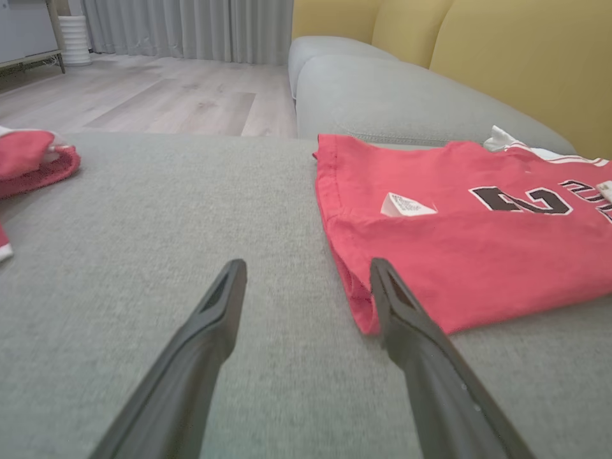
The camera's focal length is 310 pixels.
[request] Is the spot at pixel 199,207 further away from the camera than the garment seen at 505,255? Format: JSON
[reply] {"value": true}
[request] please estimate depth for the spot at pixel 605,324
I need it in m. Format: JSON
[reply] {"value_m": 0.175}
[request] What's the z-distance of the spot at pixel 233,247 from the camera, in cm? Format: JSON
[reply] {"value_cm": 20.5}
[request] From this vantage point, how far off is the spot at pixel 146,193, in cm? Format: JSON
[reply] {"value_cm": 25.4}
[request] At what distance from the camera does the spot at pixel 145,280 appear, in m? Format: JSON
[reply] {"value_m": 0.178}
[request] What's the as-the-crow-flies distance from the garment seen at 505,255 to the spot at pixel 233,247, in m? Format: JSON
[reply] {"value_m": 0.172}
